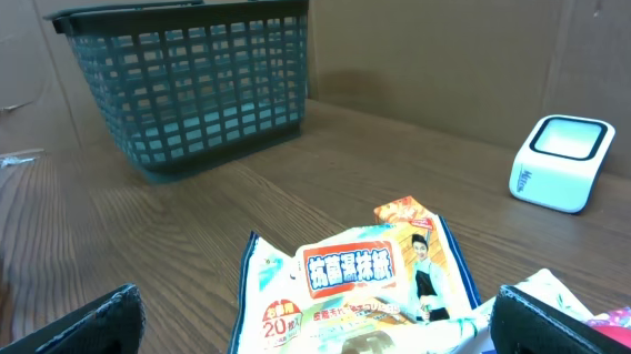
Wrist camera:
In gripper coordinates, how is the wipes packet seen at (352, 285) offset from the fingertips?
1.2 inches right / 5.7 inches down / 6.6 inches forward
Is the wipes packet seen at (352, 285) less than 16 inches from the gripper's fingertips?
Yes
